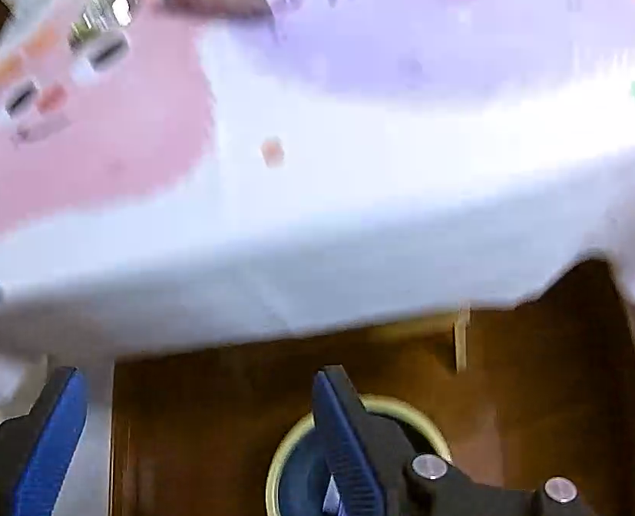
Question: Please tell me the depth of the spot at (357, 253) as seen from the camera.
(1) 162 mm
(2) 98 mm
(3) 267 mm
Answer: 3

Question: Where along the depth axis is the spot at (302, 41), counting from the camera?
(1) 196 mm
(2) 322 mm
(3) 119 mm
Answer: 2

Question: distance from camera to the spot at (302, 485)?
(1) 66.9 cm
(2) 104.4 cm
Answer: 1

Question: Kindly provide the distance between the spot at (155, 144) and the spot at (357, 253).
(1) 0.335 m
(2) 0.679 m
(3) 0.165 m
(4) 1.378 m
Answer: 3

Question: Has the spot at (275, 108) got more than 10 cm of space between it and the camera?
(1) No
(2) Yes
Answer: 2

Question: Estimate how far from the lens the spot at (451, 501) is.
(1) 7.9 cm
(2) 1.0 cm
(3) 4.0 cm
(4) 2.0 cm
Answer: 1

